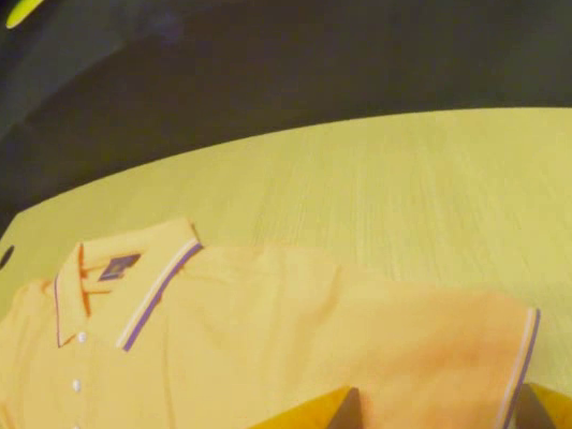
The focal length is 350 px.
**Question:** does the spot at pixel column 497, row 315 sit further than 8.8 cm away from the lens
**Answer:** Yep.

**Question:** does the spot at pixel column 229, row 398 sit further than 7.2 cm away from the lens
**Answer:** Yep.

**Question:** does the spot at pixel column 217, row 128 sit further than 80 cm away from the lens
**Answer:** Nope.

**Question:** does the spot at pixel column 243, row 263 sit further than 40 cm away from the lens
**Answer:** Nope.

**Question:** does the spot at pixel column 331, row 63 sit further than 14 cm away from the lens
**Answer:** Yep.

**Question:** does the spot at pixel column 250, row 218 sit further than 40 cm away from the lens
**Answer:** Nope.

